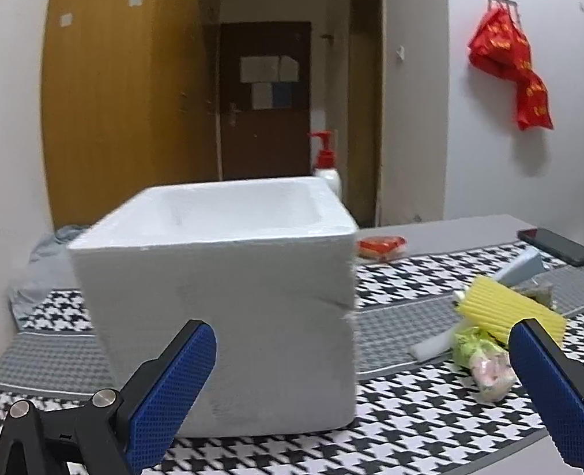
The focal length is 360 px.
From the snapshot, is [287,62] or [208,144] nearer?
[208,144]

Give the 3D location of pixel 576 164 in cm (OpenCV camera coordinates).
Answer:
(159.5, -40.9, 151.1)

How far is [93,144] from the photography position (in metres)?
1.362

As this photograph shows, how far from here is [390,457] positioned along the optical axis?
21.2cm

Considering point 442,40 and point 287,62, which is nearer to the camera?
point 442,40

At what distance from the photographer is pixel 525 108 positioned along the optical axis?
1.312 meters

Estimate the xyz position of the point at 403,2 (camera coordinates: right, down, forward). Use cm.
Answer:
(57.5, -133.9, 162.7)

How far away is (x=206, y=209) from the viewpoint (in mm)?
343

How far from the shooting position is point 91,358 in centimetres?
33.7

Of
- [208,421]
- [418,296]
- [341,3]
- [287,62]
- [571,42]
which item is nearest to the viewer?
[208,421]

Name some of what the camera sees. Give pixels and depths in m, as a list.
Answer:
- open white foam box (226, 313): 0.204 m

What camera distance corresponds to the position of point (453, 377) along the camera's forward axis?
28.2 cm

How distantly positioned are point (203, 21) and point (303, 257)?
9.731 ft

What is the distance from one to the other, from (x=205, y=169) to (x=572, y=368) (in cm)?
301.6

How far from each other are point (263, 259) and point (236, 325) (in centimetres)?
4.6

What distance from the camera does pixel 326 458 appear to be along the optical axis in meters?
0.221

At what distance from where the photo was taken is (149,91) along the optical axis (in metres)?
1.322

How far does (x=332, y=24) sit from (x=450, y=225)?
3377mm
